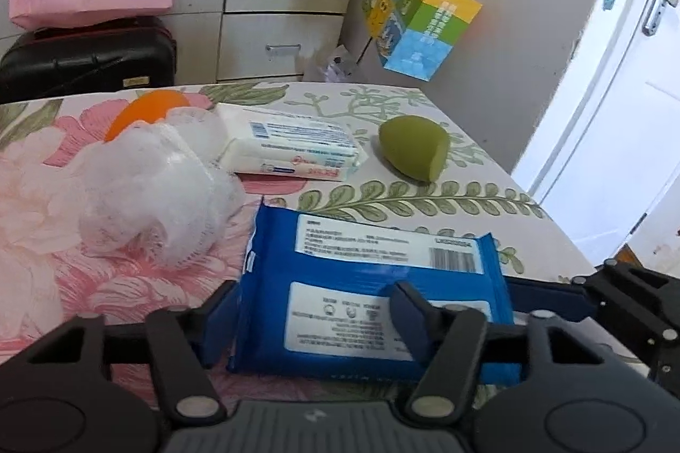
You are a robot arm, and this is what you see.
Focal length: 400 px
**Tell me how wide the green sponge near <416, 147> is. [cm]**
The green sponge near <416, 147>: about 4.8 cm.

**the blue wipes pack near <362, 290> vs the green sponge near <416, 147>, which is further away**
The green sponge is deeper.

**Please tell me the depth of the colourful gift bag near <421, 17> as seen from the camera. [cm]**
That's 61.6 cm.

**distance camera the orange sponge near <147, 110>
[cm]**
Around 20.2 cm.

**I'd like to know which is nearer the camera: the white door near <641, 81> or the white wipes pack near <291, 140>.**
The white wipes pack is closer to the camera.

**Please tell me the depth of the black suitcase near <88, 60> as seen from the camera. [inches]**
23.1 in or so.

